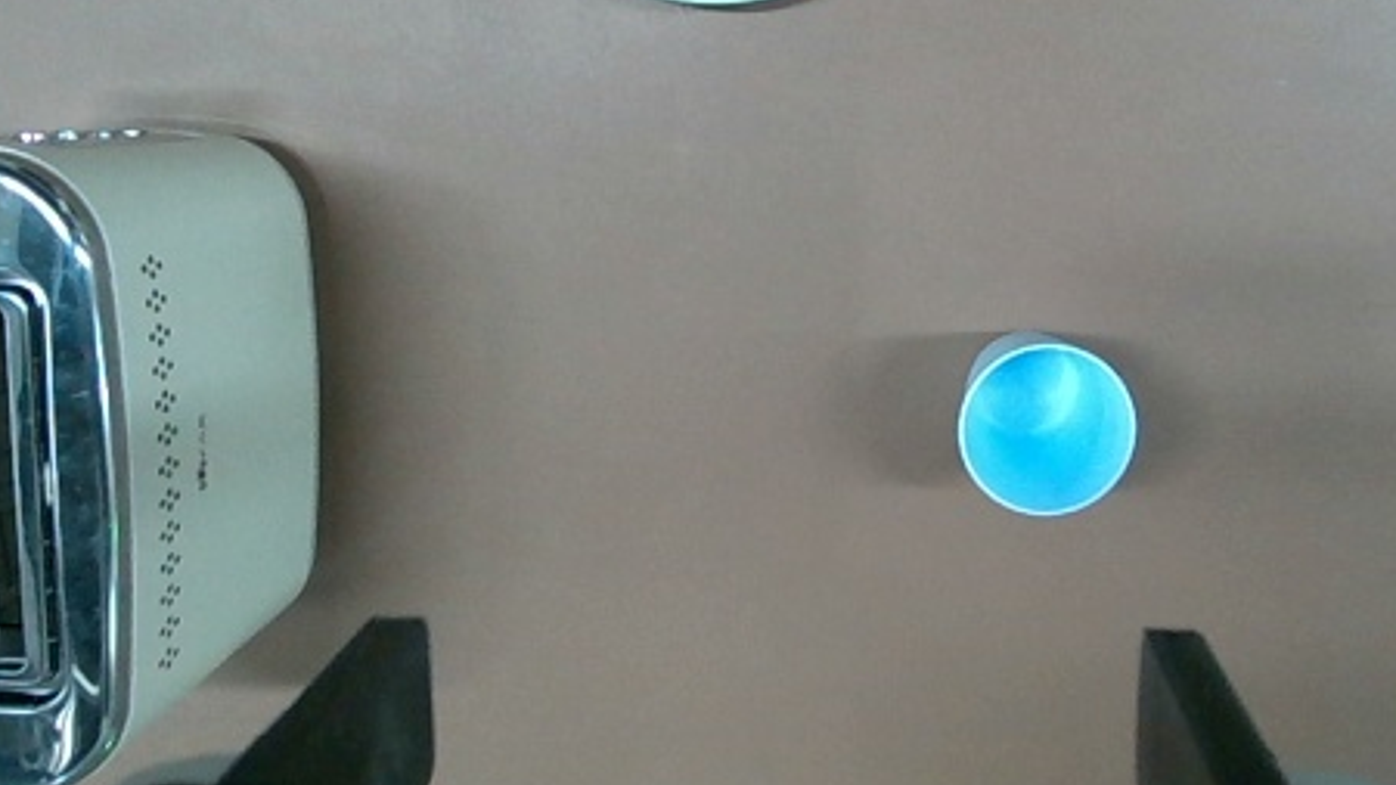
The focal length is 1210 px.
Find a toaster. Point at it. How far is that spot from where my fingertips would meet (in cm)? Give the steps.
Where the fingertips would meet: pixel (787, 694), depth ≈ 16.4 cm
Toaster: pixel (91, 426), depth ≈ 43.8 cm
Ahead = object depth - fingertip depth = 43.8 - 16.4 = 27.4 cm
Right of the fingertips ≈ -27.3 cm
Down from the fingertips ≈ 0.6 cm
Straight-line distance = √(ahead² + right² + down²) = √(27.4² + (-27.3)² + 0.6²) = 38.7 cm
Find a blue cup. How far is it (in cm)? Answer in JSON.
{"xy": [1050, 414], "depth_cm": 59.2}
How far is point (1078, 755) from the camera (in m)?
0.632
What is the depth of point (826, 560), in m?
0.622
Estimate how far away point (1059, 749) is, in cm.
63.2
